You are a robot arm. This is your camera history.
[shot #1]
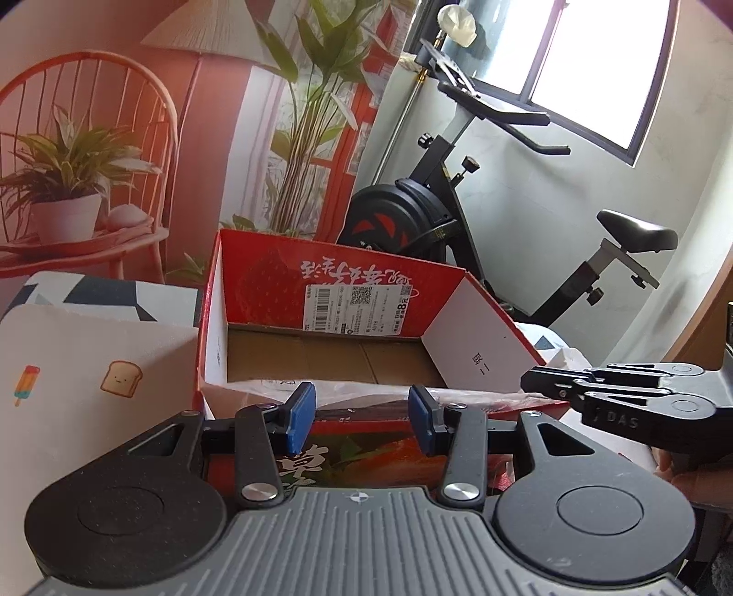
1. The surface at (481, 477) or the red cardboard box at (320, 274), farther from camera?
the red cardboard box at (320, 274)
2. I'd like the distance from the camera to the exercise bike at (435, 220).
1034 millimeters
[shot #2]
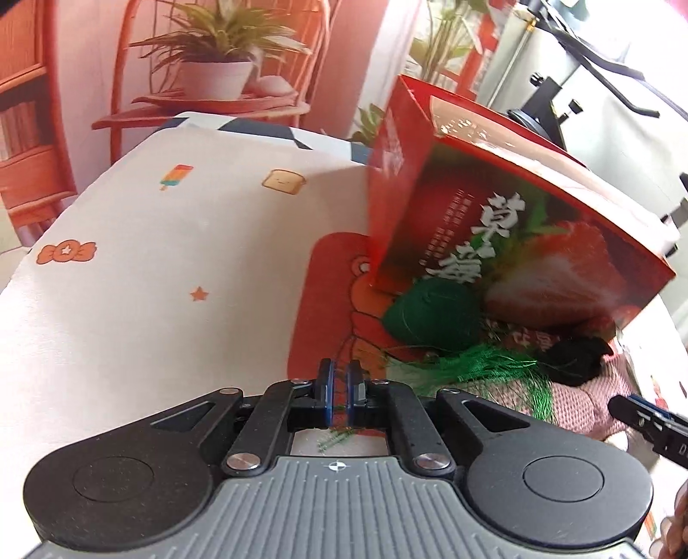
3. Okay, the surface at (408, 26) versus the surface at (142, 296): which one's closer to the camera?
the surface at (142, 296)
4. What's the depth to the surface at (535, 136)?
324 millimeters
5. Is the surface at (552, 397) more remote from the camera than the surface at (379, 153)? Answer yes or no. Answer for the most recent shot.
no
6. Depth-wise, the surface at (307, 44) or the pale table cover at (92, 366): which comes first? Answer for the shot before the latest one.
the pale table cover at (92, 366)
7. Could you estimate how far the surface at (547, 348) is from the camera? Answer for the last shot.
244 millimeters
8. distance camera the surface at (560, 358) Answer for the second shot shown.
216 millimeters
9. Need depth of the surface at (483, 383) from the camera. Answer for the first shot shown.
360 millimeters
